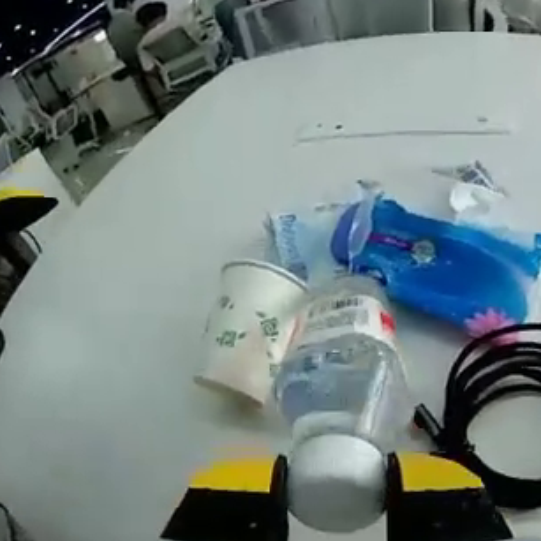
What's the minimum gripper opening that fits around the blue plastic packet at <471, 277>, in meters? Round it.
Maybe 0.06 meters.
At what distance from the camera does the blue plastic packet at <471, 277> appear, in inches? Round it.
I'd say 10 inches.
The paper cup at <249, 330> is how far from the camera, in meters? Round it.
That's 0.23 meters.
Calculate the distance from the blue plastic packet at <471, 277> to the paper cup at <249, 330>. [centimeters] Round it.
Just about 15 centimeters.
